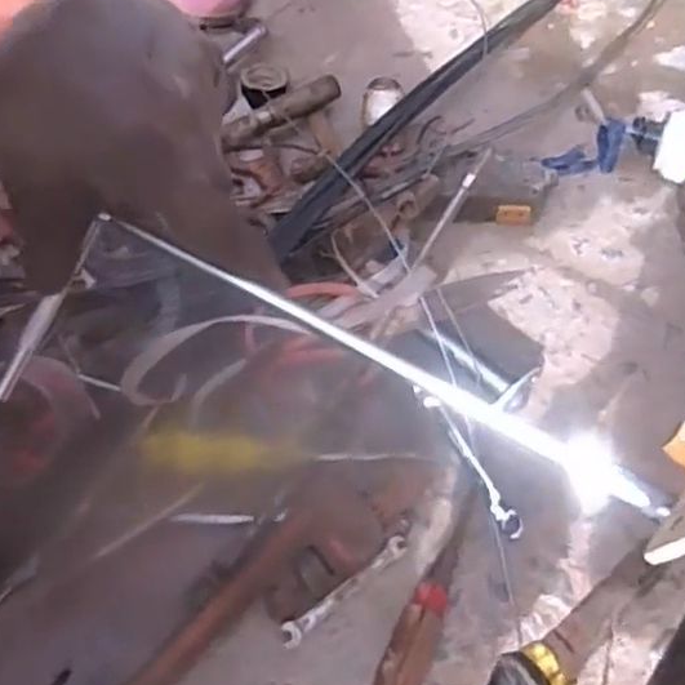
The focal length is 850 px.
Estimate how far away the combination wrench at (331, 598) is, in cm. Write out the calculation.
Edges: (283, 639), (405, 537)
True size across the view: about 10.6 cm
Size in pixels = sqrt((405 - 283)^2 + (639 - 537)^2) = 159 px
Distance from the camera = focal length * true size / size in pixels = 850 * 10.6 / 159 = 56.7 cm
